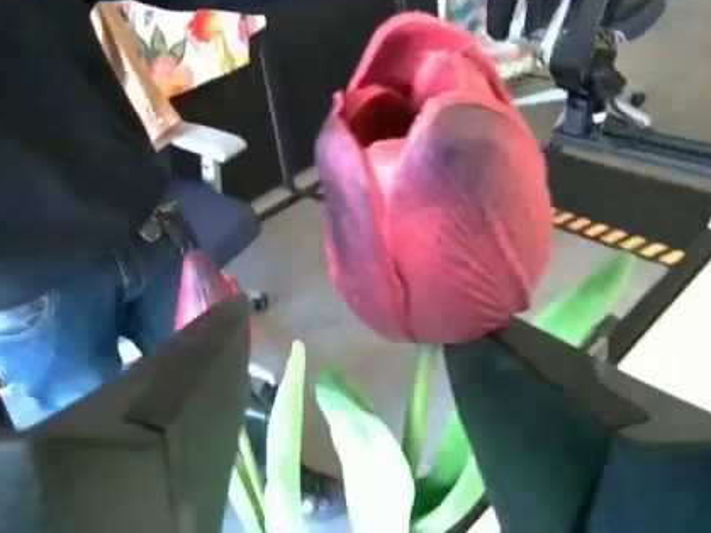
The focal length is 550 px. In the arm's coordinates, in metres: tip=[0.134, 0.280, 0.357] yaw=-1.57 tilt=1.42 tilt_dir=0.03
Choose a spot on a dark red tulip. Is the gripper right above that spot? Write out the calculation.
Dark red tulip: at (438, 192)
Going straight down, the gripper lands: below the picture
Error right in the picture: about 0.016 m
Error up in the picture: about -0.022 m (measured parallel to the ground, though from here the point appears above the landing spot)
Picture right, in the arm's axes = (cos(yaw), sin(yaw)) = (cos(-1.57), sin(-1.57)) = (0.001, -1.000)
Picture up, in the arm's axes = (-sin(yaw), cos(yaw)) = (1.000, 0.001)
Move = error right * picture right + error up * picture up = 0.016 * (0.001, -1.000) + (-0.022) * (1.000, 0.001) = (-0.022, -0.016) m
Goal = tip + move = (0.134, 0.280) + (-0.022, -0.016) = (0.112, 0.264) m
Distance to move = sqrt((-0.022)^2 + (-0.016)^2) = 0.027 m
Lined up (within 0.02 m)? 0.027 >= 0.02, so no
